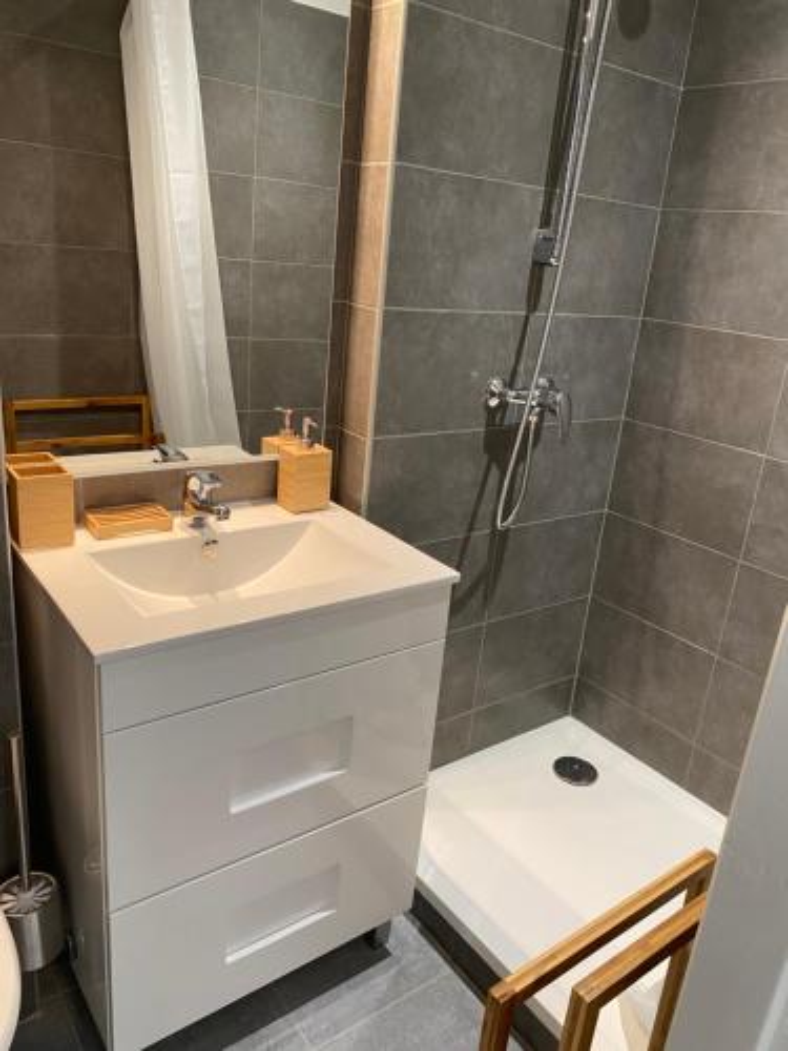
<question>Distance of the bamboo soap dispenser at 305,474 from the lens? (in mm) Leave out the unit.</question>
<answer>1880</answer>
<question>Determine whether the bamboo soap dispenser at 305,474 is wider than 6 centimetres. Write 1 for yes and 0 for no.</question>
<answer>1</answer>
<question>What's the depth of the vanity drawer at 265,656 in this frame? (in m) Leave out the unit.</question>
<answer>1.558</answer>
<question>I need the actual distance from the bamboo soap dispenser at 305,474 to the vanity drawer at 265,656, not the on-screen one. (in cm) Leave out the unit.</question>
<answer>41.4</answer>
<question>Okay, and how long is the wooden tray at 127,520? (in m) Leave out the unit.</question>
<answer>0.129</answer>
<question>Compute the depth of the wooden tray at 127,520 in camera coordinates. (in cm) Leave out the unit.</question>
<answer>175.3</answer>
